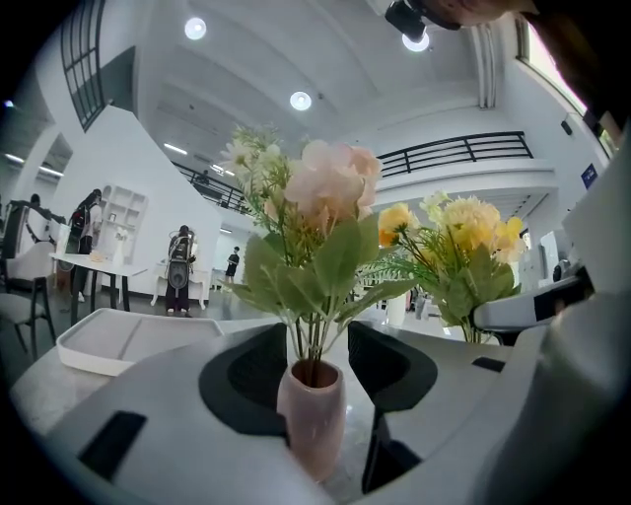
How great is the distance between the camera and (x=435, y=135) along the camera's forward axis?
8.066 ft

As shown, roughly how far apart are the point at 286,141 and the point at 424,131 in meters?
4.587

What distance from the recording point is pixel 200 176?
3.782 meters

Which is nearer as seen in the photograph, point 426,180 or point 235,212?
point 426,180

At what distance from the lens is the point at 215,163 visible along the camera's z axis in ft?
17.825

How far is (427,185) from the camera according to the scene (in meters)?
1.995

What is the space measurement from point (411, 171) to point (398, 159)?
0.424m

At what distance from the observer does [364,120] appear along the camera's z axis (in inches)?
146.92

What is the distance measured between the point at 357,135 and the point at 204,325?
19.964ft

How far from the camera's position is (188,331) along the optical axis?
270 millimetres

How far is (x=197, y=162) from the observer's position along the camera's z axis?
5140 millimetres

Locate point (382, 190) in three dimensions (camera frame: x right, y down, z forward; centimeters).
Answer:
(119.3, -110.2, 250.0)

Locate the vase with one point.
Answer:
[313, 419]

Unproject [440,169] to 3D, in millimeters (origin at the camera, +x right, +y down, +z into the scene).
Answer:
(2002, -1330, 1829)

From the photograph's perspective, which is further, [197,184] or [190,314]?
[197,184]

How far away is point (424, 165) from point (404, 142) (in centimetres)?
218.2

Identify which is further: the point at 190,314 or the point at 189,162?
the point at 189,162

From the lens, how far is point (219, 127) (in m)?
3.950
